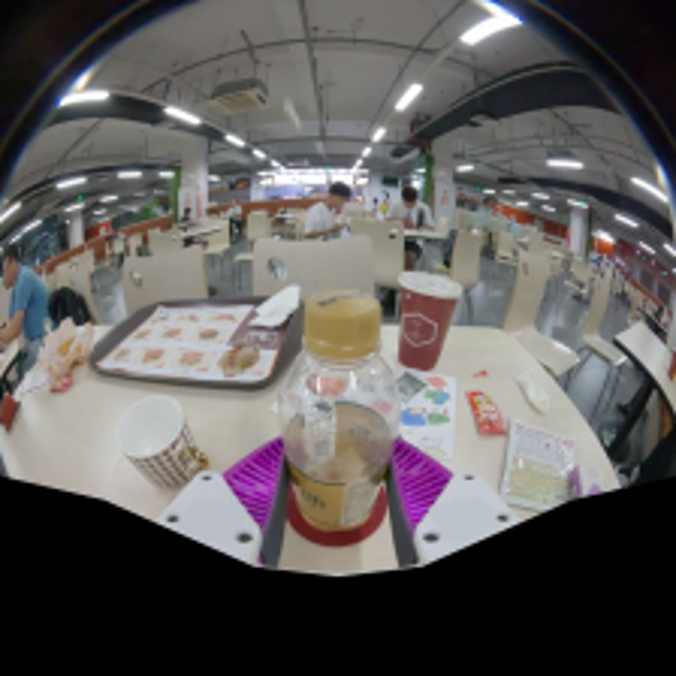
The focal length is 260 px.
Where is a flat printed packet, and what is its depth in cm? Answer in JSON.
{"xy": [538, 463], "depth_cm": 20.3}
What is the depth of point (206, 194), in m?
5.630
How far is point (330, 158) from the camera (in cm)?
675.0
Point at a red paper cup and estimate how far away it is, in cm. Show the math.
Pixel: (427, 318)
Opposite edges: (402, 321), (451, 321)
Span in pixels = 451 - 402 = 49 px
Real span ~ 6.6 cm
Distance = focal length * real span / span in pixels = 260 * 6.6 / 49 = 35.0 cm
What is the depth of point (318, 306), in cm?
9.3
